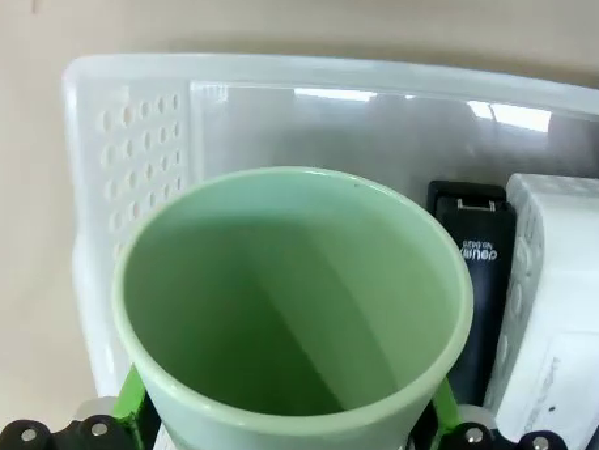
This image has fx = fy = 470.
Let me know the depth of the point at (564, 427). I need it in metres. Approximately 0.146 m.
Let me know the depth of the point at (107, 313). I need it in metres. Approximately 0.169 m.
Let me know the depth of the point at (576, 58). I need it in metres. Approximately 0.167 m.
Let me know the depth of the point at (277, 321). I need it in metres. Approximately 0.149 m.
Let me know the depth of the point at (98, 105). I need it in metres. Approximately 0.142 m.
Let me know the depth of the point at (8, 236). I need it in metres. Approximately 0.258 m.
